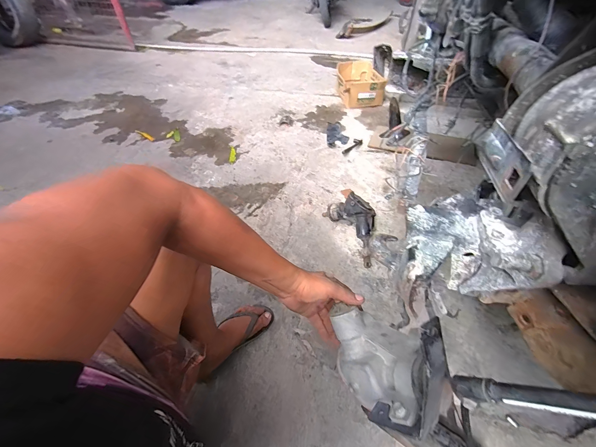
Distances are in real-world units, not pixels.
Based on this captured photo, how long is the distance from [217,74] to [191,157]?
1.170 meters

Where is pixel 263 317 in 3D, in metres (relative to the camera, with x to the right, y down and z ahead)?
(-0.099, 0.267, 0.768)

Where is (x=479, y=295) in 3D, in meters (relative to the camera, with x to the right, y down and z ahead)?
(0.260, 0.103, 0.386)

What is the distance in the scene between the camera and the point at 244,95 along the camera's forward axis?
6.213 feet

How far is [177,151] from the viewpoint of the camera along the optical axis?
143.1 centimetres

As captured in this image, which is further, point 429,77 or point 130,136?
point 130,136

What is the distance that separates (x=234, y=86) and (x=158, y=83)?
0.592 m

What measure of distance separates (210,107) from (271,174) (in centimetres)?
86.9

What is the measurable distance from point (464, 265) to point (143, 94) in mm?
2279

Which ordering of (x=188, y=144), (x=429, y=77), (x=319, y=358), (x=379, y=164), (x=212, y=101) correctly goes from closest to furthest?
(x=319, y=358), (x=429, y=77), (x=379, y=164), (x=188, y=144), (x=212, y=101)

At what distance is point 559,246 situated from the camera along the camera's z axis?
26.7 centimetres

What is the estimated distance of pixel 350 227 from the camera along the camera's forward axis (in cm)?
100.7

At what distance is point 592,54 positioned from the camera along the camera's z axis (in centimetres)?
22.5

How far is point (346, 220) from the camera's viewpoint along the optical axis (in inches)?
39.89

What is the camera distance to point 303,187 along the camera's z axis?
1.147 metres

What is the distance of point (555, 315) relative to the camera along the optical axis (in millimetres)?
344

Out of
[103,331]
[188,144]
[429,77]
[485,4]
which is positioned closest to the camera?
[103,331]

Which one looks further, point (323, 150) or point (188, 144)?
point (188, 144)

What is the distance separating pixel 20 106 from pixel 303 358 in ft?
8.318

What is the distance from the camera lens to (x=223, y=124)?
1.632 meters

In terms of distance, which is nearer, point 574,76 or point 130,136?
point 574,76

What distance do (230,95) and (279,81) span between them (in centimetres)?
43.0

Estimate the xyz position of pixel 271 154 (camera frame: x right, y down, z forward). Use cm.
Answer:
(-13.9, -35.6, 139.8)
